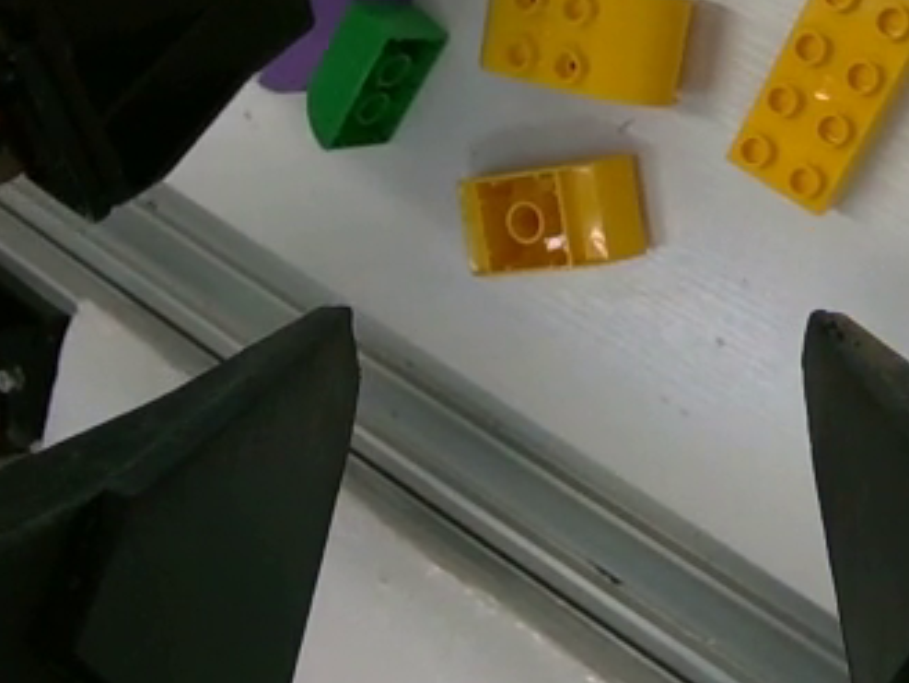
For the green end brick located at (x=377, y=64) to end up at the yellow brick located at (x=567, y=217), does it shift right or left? right
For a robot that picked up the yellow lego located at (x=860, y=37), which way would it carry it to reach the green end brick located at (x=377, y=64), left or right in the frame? left
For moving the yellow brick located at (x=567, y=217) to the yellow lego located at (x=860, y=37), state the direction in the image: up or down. up
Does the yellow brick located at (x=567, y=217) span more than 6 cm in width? no
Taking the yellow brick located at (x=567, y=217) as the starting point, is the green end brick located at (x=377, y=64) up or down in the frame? up
